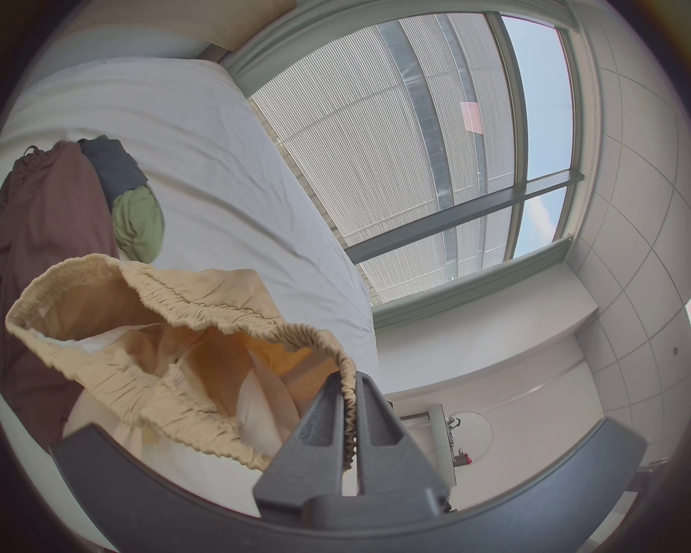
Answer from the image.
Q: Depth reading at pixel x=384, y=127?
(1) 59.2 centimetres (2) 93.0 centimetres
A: (2) 93.0 centimetres
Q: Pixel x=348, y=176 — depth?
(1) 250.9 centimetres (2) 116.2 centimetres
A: (2) 116.2 centimetres
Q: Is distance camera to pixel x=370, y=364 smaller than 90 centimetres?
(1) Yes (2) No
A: (2) No
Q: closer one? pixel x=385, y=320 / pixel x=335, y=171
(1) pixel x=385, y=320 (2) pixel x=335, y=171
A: (2) pixel x=335, y=171
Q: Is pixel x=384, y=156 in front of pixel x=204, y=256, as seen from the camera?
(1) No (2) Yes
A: (1) No
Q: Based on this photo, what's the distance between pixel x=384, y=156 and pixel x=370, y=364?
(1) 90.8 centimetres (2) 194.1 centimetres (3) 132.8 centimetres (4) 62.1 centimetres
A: (3) 132.8 centimetres
